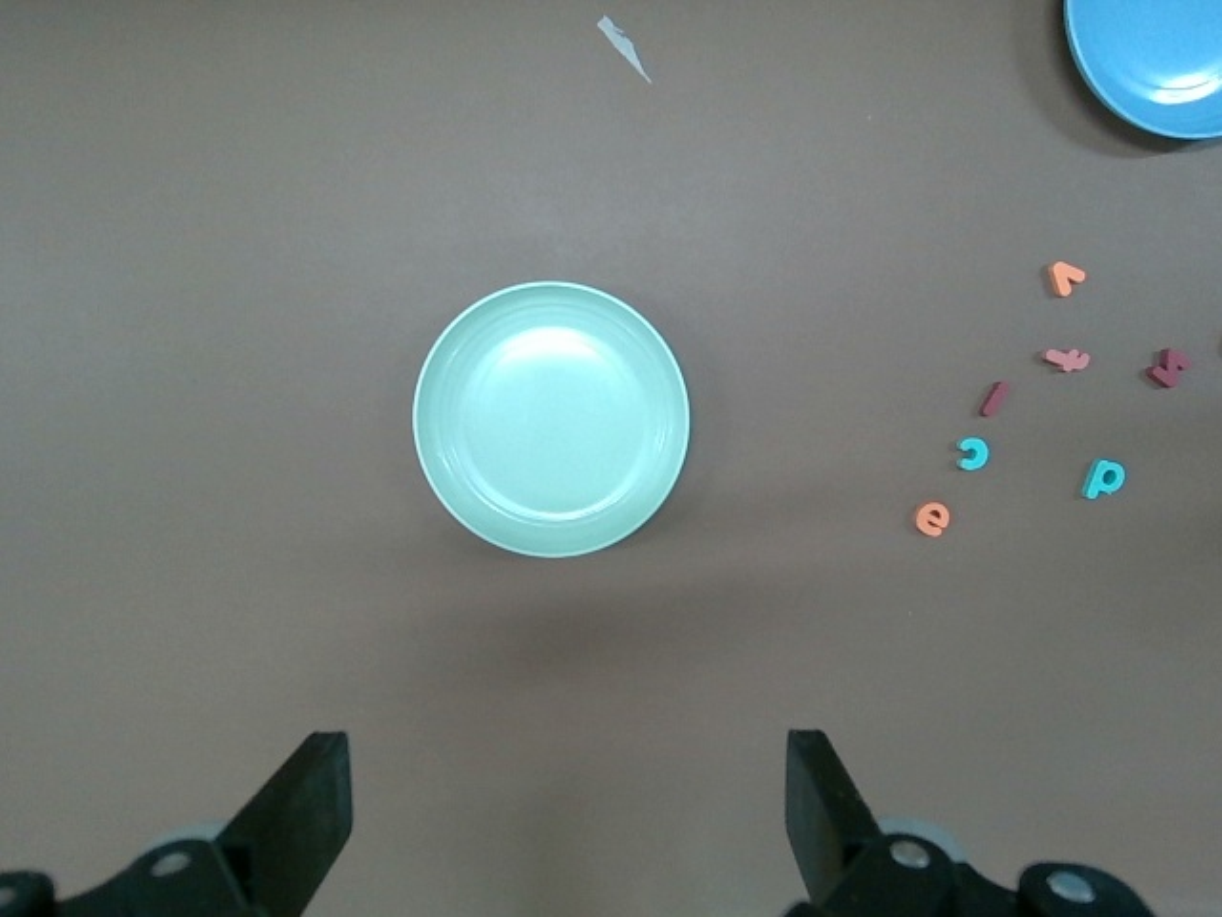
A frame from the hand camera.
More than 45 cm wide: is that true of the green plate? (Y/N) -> N
